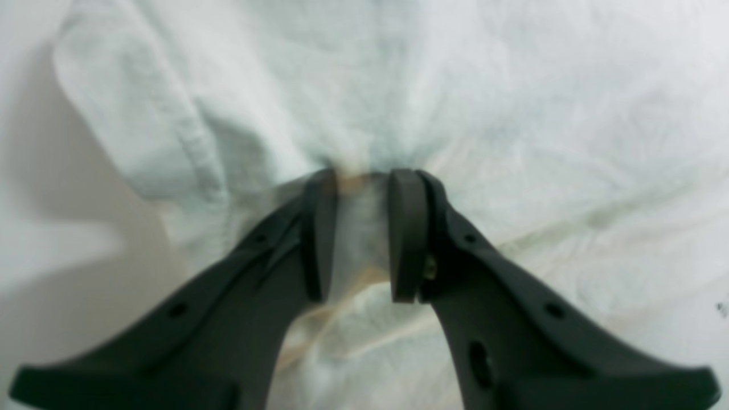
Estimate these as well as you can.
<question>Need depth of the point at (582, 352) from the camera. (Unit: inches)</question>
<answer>2 inches</answer>
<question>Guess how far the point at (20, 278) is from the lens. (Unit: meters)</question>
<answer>0.11 meters</answer>
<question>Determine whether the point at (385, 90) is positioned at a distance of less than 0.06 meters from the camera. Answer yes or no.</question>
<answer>No</answer>
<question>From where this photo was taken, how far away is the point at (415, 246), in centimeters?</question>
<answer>9 centimeters</answer>
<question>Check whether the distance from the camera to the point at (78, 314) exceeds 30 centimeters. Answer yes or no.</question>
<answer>No</answer>
